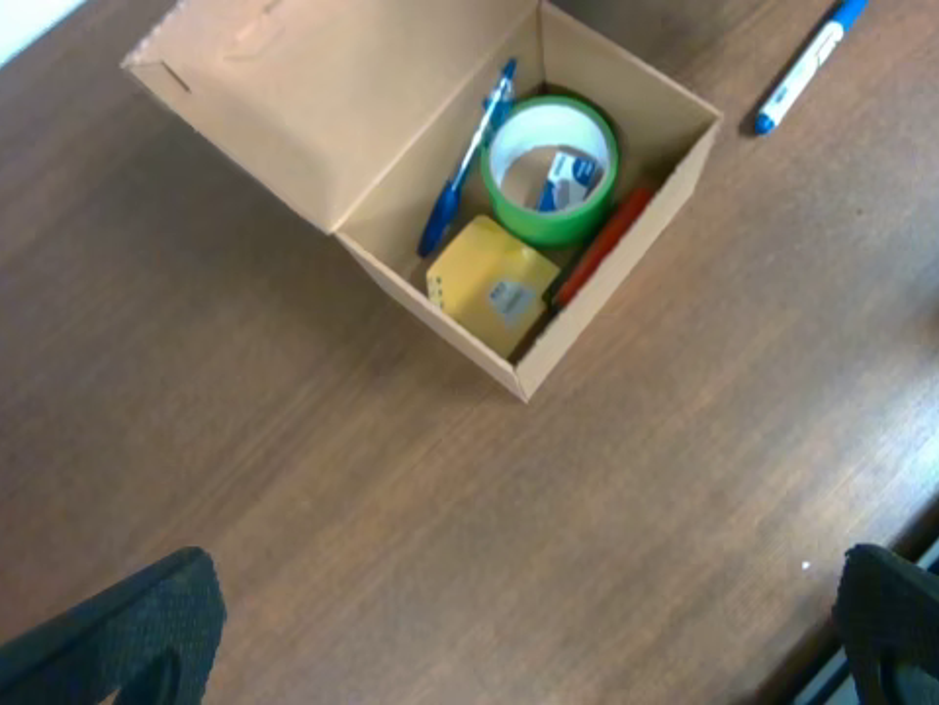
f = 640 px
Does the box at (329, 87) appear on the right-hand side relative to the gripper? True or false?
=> false
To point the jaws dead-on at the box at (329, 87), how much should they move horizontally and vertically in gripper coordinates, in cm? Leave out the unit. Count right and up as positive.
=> (-12.3, 4.9)
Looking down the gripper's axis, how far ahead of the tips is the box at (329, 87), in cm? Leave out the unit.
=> 33.5
